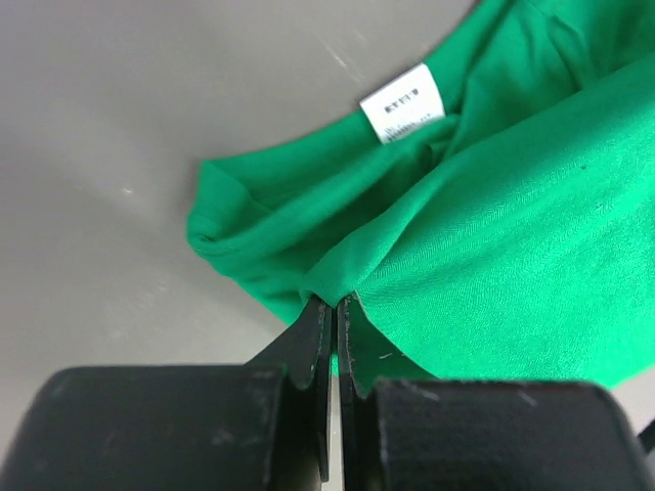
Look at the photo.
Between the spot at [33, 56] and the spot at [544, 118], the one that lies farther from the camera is the spot at [544, 118].
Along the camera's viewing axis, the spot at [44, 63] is 5.0 in out.
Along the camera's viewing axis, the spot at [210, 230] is 6.0 in out.
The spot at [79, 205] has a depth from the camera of 5.7 in.
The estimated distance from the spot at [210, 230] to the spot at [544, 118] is 5.2 in.
